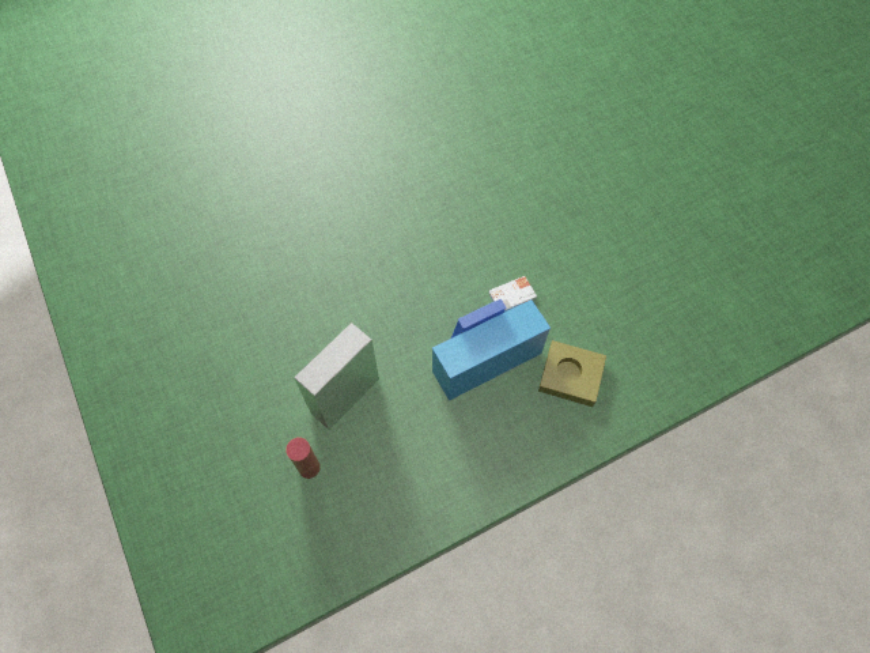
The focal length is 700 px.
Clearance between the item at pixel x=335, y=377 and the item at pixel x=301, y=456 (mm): 36
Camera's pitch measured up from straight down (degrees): 26
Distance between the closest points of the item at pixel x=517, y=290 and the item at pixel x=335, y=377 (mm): 172
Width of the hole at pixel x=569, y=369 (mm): 30
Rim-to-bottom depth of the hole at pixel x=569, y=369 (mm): 12
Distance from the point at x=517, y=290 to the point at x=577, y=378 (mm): 135
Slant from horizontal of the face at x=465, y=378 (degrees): 90
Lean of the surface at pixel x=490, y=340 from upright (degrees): 90
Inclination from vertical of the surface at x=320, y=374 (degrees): 90
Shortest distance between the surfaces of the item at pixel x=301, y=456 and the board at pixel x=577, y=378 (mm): 267
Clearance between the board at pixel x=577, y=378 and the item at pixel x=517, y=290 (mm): 65
